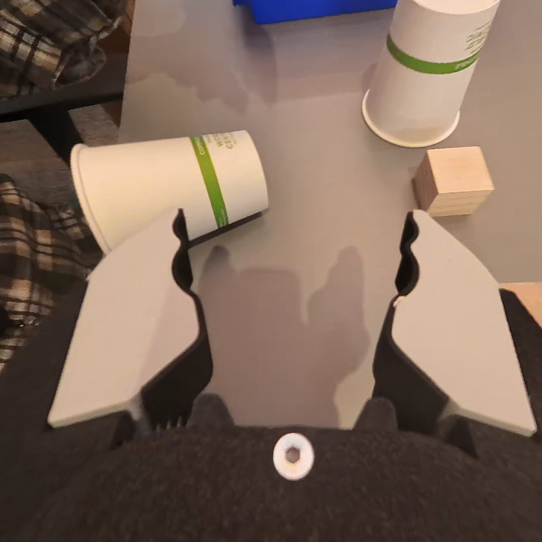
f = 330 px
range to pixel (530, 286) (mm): 190
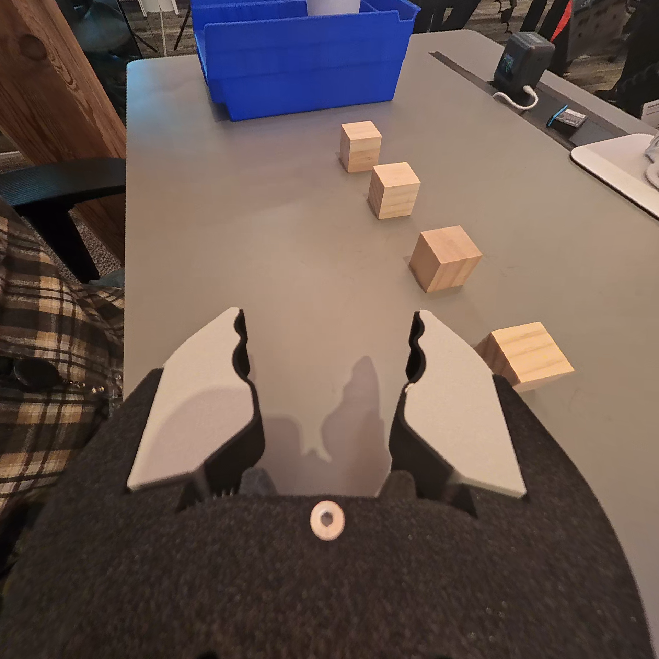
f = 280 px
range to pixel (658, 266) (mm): 278
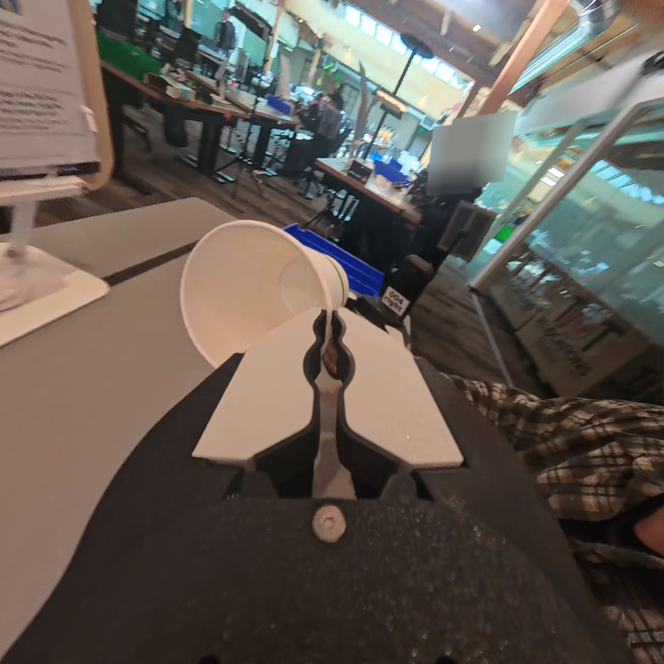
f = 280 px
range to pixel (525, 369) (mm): 2864
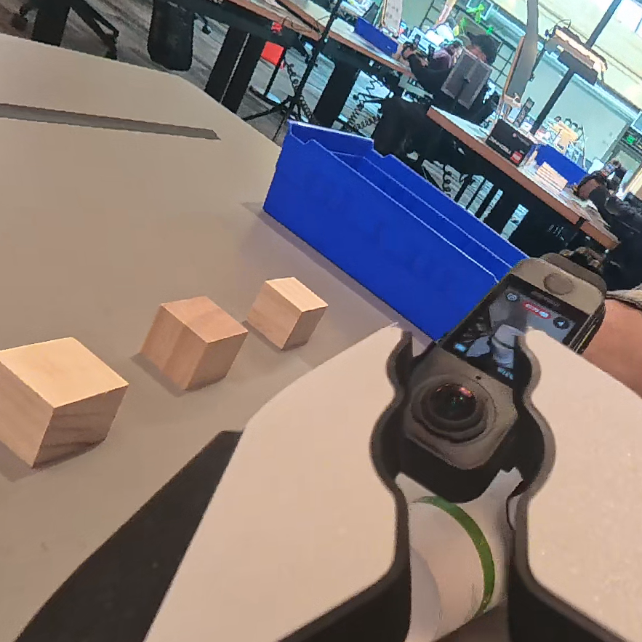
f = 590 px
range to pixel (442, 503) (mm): 273
